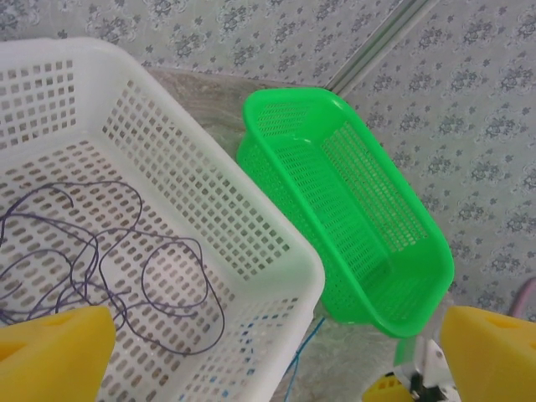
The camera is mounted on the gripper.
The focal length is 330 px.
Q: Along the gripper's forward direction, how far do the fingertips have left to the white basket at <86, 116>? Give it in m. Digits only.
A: 0.300
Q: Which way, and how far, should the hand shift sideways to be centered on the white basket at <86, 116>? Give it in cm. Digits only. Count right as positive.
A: -21.3
